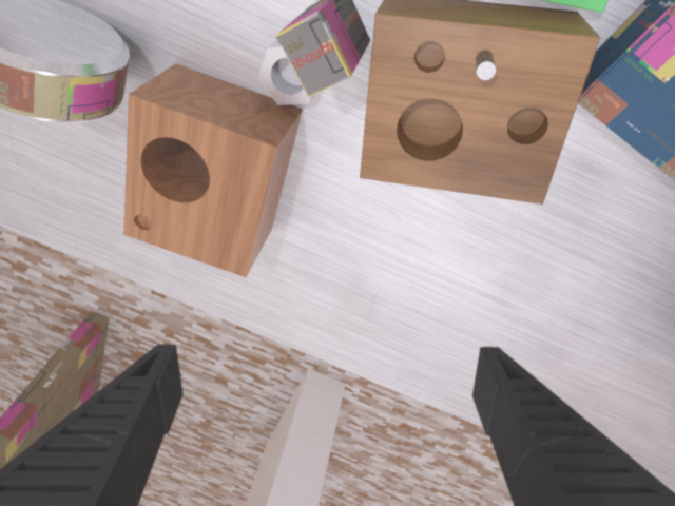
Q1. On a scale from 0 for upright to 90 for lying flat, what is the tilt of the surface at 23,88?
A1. 70°.

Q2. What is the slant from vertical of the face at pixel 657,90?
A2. 90°.

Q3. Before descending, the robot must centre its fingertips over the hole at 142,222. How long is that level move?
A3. 0.164 meters.

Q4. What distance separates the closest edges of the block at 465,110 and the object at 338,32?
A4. 0.007 meters.

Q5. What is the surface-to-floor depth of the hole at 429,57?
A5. 0.008 meters.

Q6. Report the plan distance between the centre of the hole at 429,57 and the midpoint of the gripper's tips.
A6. 0.042 meters.

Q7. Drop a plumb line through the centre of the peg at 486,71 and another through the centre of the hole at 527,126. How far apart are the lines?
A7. 0.039 meters.

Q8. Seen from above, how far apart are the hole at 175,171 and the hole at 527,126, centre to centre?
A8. 0.189 meters.

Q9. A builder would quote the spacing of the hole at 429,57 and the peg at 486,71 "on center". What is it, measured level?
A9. 0.024 meters.

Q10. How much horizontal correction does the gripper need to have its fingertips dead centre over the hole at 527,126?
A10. 0.065 meters.

